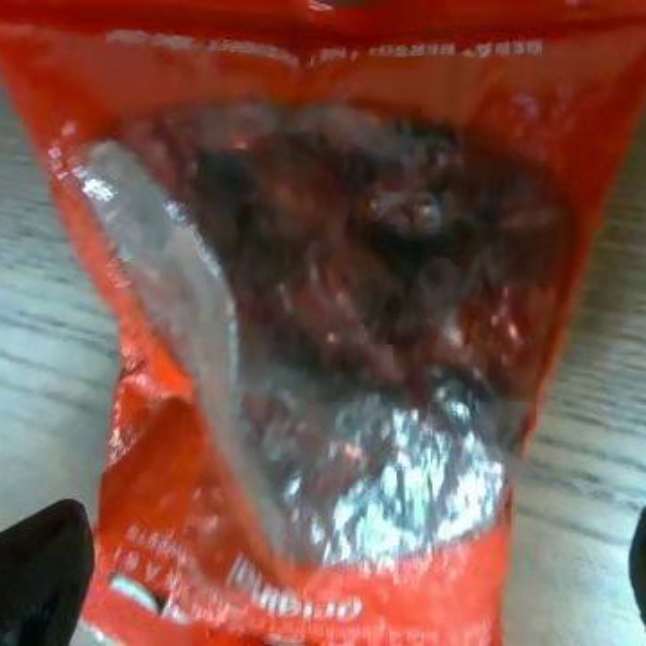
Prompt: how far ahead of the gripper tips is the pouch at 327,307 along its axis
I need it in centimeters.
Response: approximately 1.6 centimeters

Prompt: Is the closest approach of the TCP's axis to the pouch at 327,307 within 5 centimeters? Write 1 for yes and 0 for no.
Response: 1

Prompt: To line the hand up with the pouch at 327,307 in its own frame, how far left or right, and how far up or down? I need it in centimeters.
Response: 0.5 centimeters to the left, 3.3 centimeters up

